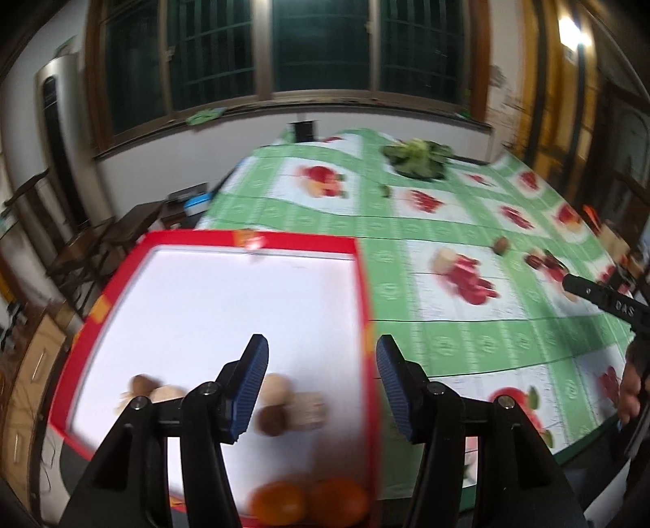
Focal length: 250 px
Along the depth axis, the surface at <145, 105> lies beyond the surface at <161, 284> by 816 millimetres.
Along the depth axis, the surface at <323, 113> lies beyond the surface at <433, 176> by 660 millimetres.
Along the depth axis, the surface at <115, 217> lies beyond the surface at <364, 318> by 1222 millimetres.
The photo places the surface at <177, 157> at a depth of 1217 millimetres.
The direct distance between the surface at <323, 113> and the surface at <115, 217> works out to 1678 millimetres.
